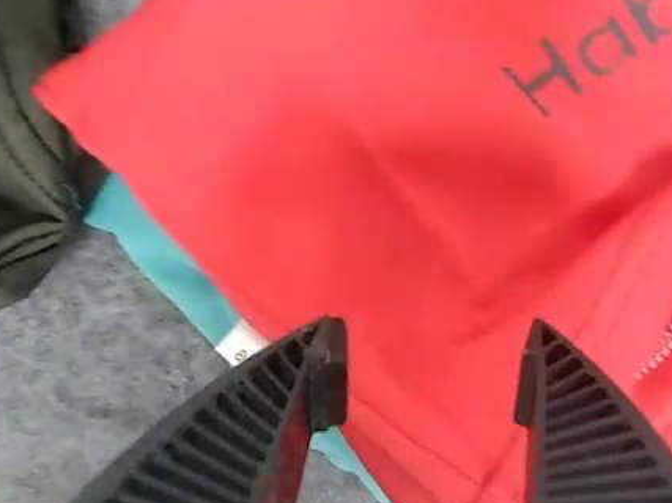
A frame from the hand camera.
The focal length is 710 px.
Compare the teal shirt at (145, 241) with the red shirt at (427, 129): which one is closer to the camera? the red shirt
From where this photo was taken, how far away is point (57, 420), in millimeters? 214 millimetres
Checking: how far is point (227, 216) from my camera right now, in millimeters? 160 millimetres
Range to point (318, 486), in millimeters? 225 millimetres
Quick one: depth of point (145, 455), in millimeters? 93 millimetres
